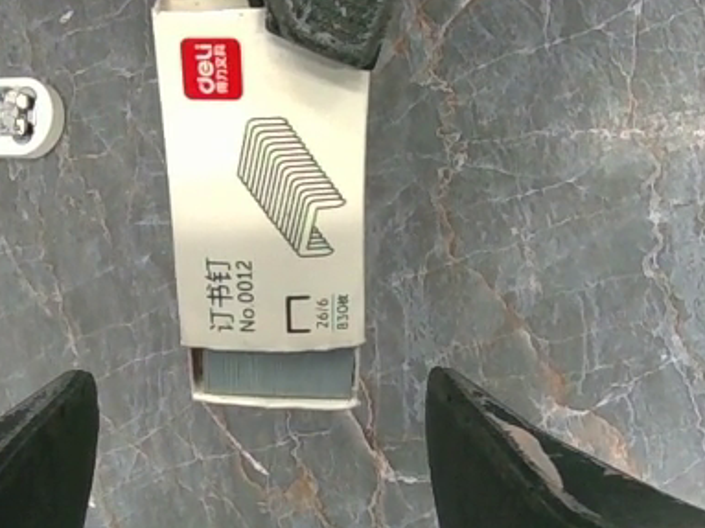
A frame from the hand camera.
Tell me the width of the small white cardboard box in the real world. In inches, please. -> 1.1 inches.
